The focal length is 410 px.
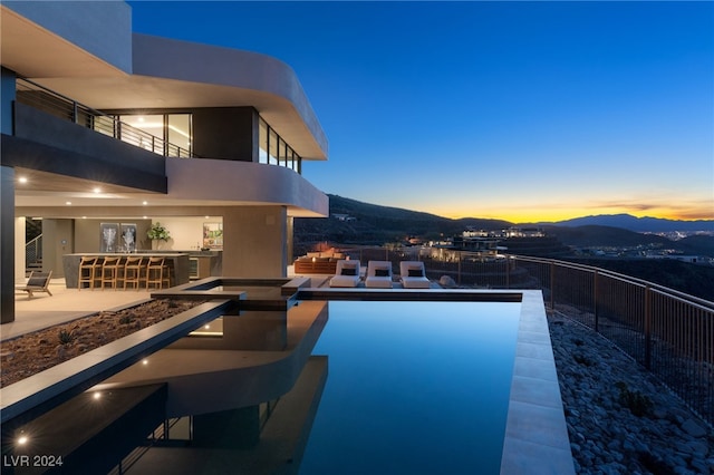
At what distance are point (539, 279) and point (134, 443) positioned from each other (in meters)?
12.7

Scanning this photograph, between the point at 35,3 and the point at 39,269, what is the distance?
579 inches

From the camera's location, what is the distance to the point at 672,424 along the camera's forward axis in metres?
5.48

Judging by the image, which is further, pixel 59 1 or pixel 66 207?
pixel 66 207

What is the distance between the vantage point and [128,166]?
10.5 metres

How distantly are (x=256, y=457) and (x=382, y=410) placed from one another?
147 centimetres

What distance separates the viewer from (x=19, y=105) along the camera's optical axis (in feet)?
25.4

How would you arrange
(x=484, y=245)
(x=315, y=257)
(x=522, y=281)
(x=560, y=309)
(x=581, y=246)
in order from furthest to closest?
(x=581, y=246) > (x=484, y=245) > (x=315, y=257) > (x=522, y=281) > (x=560, y=309)

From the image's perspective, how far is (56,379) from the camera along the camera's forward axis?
421cm

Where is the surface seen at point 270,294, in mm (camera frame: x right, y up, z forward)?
(-2283, -1517, 10719)

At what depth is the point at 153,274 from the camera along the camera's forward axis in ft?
42.2

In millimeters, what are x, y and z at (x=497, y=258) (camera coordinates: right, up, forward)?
(5376, -793, 15586)

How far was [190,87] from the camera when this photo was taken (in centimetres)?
1242

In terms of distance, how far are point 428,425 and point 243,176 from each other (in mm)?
10515

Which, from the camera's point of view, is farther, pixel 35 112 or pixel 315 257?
pixel 315 257

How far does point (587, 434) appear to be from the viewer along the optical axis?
477 cm

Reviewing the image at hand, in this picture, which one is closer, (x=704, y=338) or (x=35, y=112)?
(x=704, y=338)

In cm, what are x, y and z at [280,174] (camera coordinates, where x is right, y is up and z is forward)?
(-256, 211, 1358)

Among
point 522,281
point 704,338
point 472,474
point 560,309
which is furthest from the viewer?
point 522,281

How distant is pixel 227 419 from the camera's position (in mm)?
3988

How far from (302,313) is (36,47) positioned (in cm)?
748

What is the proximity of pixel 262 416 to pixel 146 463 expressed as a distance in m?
1.10

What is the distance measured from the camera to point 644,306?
296 inches
